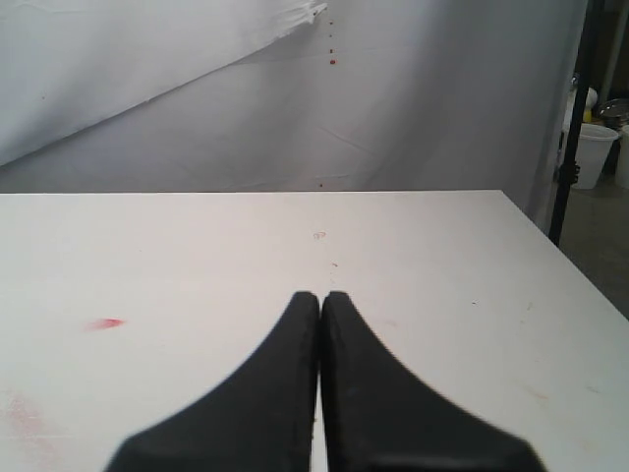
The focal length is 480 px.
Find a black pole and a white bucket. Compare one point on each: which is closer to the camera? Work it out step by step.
Black pole: at (568, 169), depth: about 95.9 cm
White bucket: at (597, 138), depth: about 258.6 cm
Comparison: 95.9 < 258.6
Closer to the camera: black pole
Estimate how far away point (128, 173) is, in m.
0.97
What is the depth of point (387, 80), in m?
0.93
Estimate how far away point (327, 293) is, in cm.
48.5
